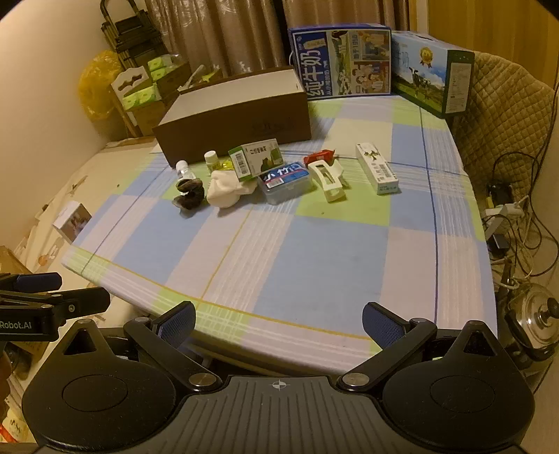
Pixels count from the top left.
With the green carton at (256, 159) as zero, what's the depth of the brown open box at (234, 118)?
Measured from the camera, the brown open box at (234, 118) sits behind the green carton at (256, 159) by 80 mm.
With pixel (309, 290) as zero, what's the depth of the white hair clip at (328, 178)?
Measured from the camera, the white hair clip at (328, 178) sits behind pixel (309, 290) by 101 mm.
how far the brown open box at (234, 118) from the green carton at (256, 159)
The vector from the brown open box at (234, 118) to the green carton at (256, 159) has a length of 155 mm.
